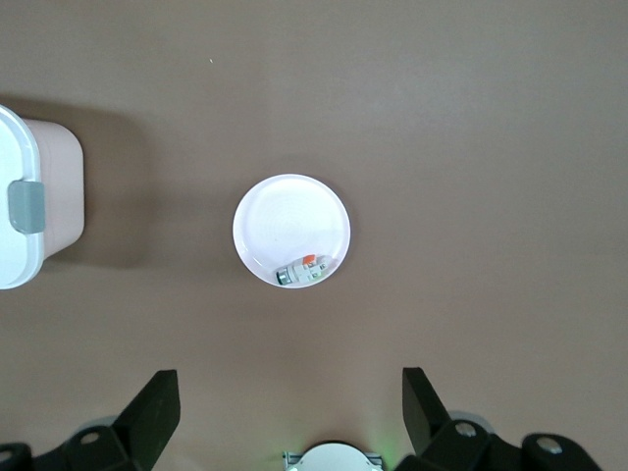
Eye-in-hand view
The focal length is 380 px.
Operator: Looking at the picture, what's the actual width of the white plate at (288, 220)? Tell me briefly.
Robot: Around 7.2 in, I'd say.
